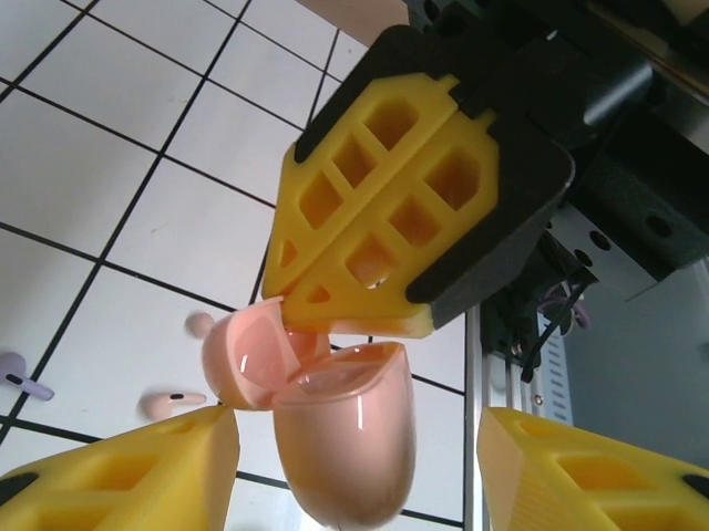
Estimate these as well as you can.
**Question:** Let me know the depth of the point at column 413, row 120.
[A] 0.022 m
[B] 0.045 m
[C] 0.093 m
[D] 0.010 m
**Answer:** C

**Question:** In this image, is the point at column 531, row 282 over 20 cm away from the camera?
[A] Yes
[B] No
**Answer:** A

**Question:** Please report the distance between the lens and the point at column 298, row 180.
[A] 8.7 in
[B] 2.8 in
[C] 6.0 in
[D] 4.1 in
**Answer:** D

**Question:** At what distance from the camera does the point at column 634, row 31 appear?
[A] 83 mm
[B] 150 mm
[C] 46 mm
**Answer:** A

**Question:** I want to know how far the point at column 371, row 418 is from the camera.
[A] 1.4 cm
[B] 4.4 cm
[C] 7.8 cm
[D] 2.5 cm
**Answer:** C

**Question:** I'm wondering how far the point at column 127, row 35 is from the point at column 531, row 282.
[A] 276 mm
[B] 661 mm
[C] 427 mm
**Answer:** C

